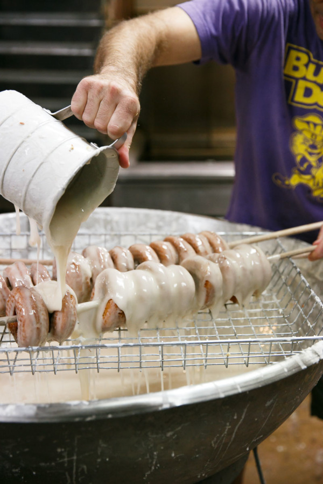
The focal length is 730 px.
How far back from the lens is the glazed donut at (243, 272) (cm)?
108.9 centimeters

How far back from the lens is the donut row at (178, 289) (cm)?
103.6 centimeters

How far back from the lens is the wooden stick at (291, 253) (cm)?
114.1 centimeters

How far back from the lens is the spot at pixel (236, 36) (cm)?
125.4 centimeters

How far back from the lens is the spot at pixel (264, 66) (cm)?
127.0 centimeters

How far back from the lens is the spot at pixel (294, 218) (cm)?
132.6 centimeters

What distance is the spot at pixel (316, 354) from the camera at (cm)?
90.6 centimeters

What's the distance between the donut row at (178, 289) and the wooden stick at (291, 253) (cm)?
21.3 centimeters

